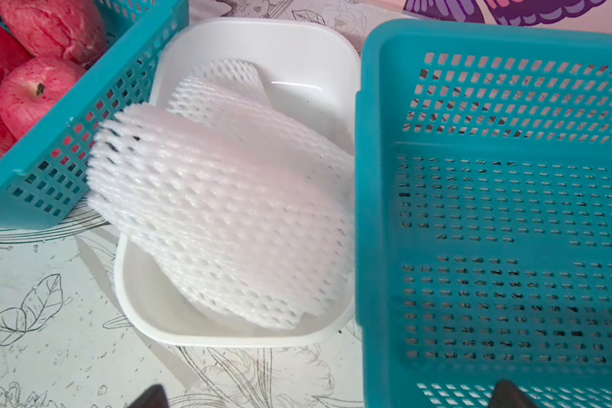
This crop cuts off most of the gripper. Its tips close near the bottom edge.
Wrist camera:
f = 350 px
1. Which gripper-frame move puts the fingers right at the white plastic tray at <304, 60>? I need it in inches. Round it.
Left by 1 inch, up by 2 inches and forward by 11 inches.
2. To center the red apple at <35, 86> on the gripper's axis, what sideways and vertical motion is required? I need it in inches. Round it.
Left by 9 inches and up by 2 inches.
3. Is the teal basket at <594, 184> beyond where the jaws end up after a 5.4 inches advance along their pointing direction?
Yes.
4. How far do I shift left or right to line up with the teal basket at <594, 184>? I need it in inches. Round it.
Right by 10 inches.
